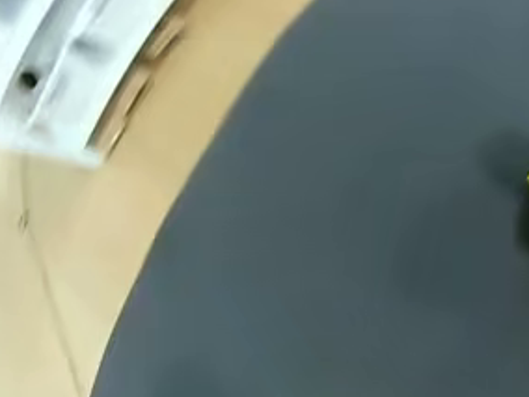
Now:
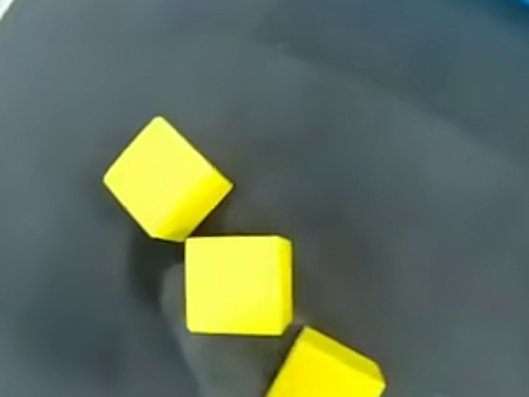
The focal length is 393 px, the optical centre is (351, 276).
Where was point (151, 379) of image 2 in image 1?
[519, 302]
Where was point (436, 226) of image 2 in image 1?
out of view
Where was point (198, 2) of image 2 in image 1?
out of view
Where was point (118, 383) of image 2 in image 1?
[490, 302]
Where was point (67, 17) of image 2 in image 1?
[436, 13]
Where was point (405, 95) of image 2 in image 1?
out of view
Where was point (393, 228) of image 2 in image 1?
out of view
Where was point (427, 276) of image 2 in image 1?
out of view
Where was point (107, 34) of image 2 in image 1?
[485, 44]
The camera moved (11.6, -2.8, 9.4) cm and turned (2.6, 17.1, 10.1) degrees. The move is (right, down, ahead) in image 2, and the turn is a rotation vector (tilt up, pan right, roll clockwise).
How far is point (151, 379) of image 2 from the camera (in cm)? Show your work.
In image 1: (519, 302)
Lens distortion: too large to triangulate
Estimated depth ≈ 14.3 cm
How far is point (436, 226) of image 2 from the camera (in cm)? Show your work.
In image 1: out of view, so can't triangulate
Estimated depth ≈ 14.8 cm
